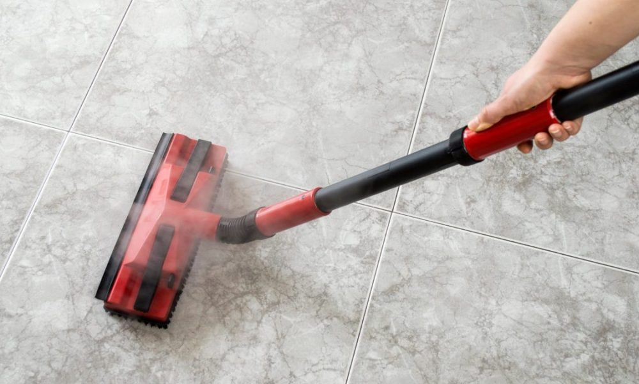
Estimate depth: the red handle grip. approx. 1.09 m
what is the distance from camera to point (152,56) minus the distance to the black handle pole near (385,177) approx. 0.39 m
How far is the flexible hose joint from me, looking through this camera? approx. 1.37 m
